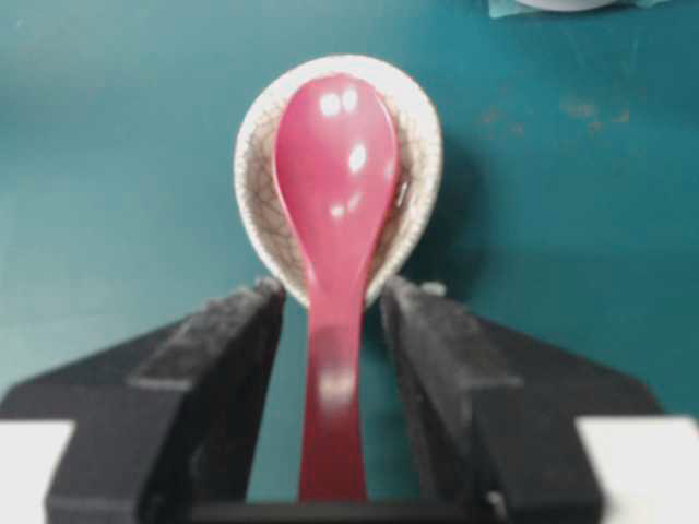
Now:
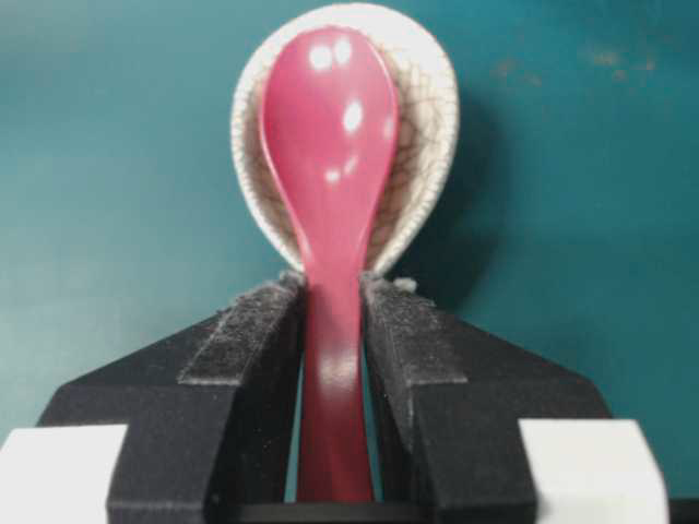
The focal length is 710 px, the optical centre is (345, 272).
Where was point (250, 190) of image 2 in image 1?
[251, 223]
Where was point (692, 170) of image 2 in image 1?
[661, 211]
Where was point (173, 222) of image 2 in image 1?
[177, 252]
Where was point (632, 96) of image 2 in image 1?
[606, 143]
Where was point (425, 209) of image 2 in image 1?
[411, 240]
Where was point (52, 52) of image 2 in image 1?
[71, 96]
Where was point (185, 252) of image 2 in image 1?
[187, 280]
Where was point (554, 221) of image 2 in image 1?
[532, 256]
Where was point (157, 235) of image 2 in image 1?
[162, 264]
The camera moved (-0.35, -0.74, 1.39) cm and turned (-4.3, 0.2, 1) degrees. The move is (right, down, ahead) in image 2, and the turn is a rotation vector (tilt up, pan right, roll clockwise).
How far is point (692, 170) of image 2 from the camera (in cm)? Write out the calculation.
Match in image 1: (661, 211)
Lens distortion: small
Corrected for the turn = (661, 211) rotated by (4.3, -0.2, -1) degrees = (659, 151)
Parallax in x = 659 - 692 = -33 px
Pixels from centre = 659 - 345 = 314 px
Depth = (focal length * move right - pixels from centre * move ahead) / parallax = (710 * (-0.35) - 314 * 1.39) / (-33) = (-248.5 - 436.46) / (-33) = -684.96 / (-33) = 20.8 cm
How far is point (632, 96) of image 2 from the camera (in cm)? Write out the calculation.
Match in image 1: (606, 143)
Lens distortion: small
Corrected for the turn = (606, 143) rotated by (4.3, -0.2, -1) degrees = (605, 83)
Parallax in x = 605 - 632 = -27 px
Pixels from centre = 605 - 345 = 260 px
Depth = (focal length * move right - pixels from centre * move ahead) / parallax = (710 * (-0.35) - 260 * 1.39) / (-27) = (-248.5 - 361.4) / (-27) = -609.9 / (-27) = 22.6 cm
